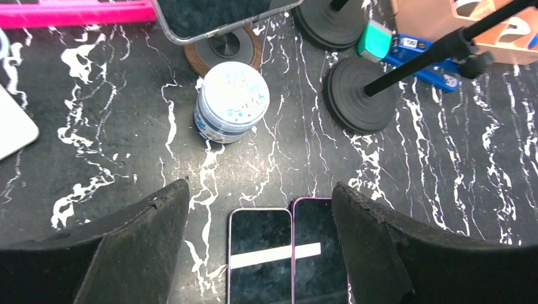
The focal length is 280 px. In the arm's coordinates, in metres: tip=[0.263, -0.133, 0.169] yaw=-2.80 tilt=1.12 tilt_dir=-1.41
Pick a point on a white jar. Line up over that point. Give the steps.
White jar: at (231, 107)
Spot straight below the gripper: (211, 200)
Offset right in the image: about 0.003 m
Offset up in the image: about 0.081 m
Image right, in the arm's axes = (cos(yaw), sin(yaw)) = (cos(-2.80), sin(-2.80)) = (-0.942, -0.335)
Image up, in the arm's axes = (-sin(yaw), cos(yaw)) = (0.335, -0.942)
Move = offset right * image right + offset up * image up = 0.003 * (-0.942, -0.335) + 0.081 * (0.335, -0.942) = (0.024, -0.077) m
Target = tip + move = (0.263, -0.133) + (0.024, -0.077) = (0.287, -0.210) m
Length of the move = sqrt(0.024^2 + (-0.077)^2) = 0.081 m
Lined up before moving (within 0.02 m)? 0.081 >= 0.02, so no
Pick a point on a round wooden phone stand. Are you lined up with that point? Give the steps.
Round wooden phone stand: at (221, 47)
Spot straight below the gripper: (211, 200)
Offset right in the image: about 0.001 m
Offset up in the image: about 0.174 m
Image right, in the arm's axes = (cos(yaw), sin(yaw)) = (cos(-2.80), sin(-2.80)) = (-0.942, -0.335)
Image up, in the arm's axes = (-sin(yaw), cos(yaw)) = (0.335, -0.942)
Move = offset right * image right + offset up * image up = 0.001 * (-0.942, -0.335) + 0.174 * (0.335, -0.942) = (0.057, -0.164) m
Target = tip + move = (0.263, -0.133) + (0.057, -0.164) = (0.320, -0.297) m
Length of the move = sqrt(0.057^2 + (-0.164)^2) = 0.174 m
Lined up (within 0.02 m)? 0.174 >= 0.02, so no
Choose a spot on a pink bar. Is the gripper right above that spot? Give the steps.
Pink bar: at (76, 14)
Spot straight below the gripper: (211, 200)
Offset right in the image: about -0.145 m
Offset up in the image: about 0.179 m
Image right, in the arm's axes = (cos(yaw), sin(yaw)) = (cos(-2.80), sin(-2.80)) = (-0.942, -0.335)
Image up, in the arm's axes = (-sin(yaw), cos(yaw)) = (0.335, -0.942)
Move = offset right * image right + offset up * image up = -0.145 * (-0.942, -0.335) + 0.179 * (0.335, -0.942) = (0.197, -0.120) m
Target = tip + move = (0.263, -0.133) + (0.197, -0.120) = (0.460, -0.253) m
Length of the move = sqrt(0.197^2 + (-0.120)^2) = 0.231 m
Lined up (within 0.02 m)? 0.231 >= 0.02, so no
